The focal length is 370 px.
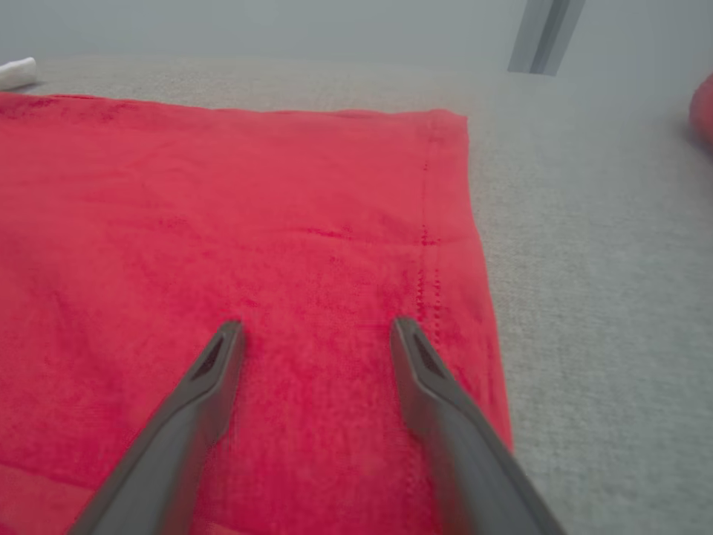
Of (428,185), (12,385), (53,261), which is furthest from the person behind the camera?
(428,185)

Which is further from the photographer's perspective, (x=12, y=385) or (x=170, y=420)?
(x=12, y=385)

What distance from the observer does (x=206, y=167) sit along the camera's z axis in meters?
0.16

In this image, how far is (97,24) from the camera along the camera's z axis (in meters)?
0.55

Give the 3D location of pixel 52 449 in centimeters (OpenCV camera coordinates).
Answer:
(-7.5, 4.5, 7.8)

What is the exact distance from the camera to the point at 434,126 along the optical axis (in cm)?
18.6

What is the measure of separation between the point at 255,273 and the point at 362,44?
1.766 ft

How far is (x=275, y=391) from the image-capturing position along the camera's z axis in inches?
3.68

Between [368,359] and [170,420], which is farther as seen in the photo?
[368,359]

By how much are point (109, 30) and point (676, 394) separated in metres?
0.78

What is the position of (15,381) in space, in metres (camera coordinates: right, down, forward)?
(-0.095, 0.031, 0.088)

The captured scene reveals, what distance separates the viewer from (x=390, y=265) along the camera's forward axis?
0.12m

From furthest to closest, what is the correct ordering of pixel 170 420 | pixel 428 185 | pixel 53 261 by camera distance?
pixel 428 185 > pixel 53 261 > pixel 170 420

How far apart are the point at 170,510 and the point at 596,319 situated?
0.413 feet

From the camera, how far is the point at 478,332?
111 mm

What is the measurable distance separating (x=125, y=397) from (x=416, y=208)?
116 millimetres

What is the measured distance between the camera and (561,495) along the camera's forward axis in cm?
8.5

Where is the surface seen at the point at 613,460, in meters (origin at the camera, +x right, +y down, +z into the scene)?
(0.063, 0.047, 0.092)

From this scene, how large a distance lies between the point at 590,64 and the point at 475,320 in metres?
0.59

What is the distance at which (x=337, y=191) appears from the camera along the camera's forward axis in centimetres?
15.0

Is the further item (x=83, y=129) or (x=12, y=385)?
(x=83, y=129)

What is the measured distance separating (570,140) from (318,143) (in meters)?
0.13

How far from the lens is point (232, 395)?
86mm
